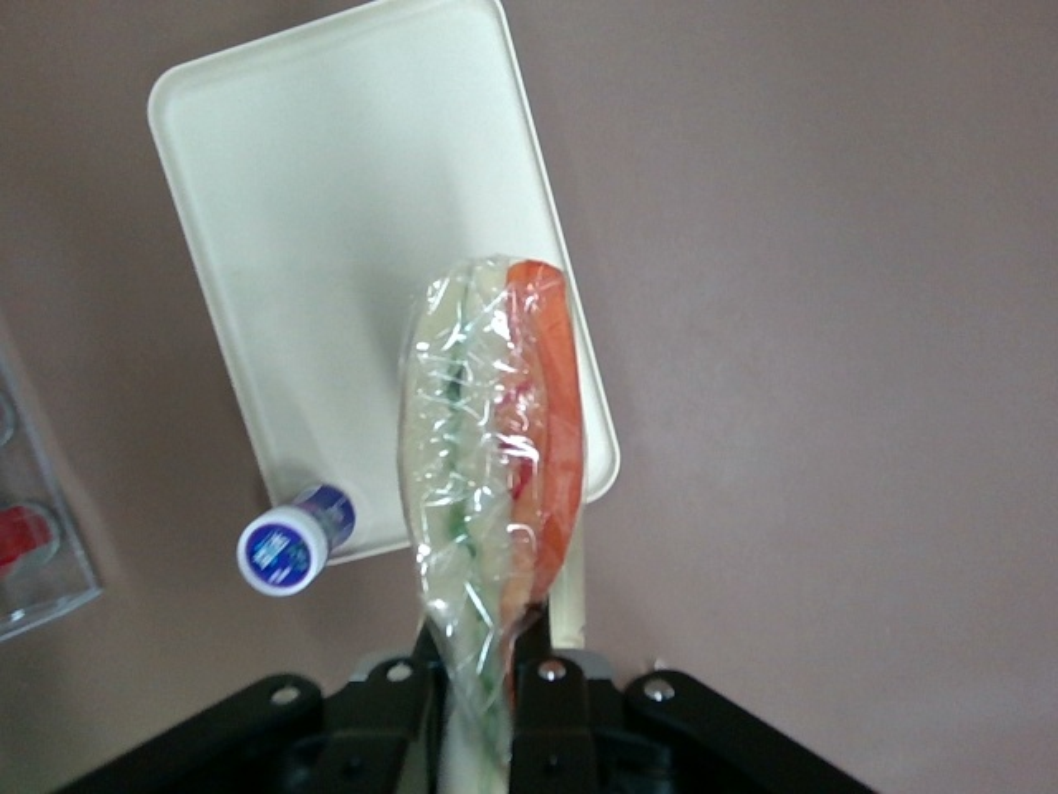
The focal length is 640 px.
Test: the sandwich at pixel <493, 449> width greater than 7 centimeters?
no
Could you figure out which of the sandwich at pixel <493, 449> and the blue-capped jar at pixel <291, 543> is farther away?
the blue-capped jar
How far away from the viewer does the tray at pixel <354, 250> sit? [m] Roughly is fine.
0.46 meters
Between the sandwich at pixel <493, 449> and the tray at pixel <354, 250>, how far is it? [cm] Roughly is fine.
37 centimeters
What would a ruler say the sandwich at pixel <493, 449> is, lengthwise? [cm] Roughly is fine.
10 centimeters
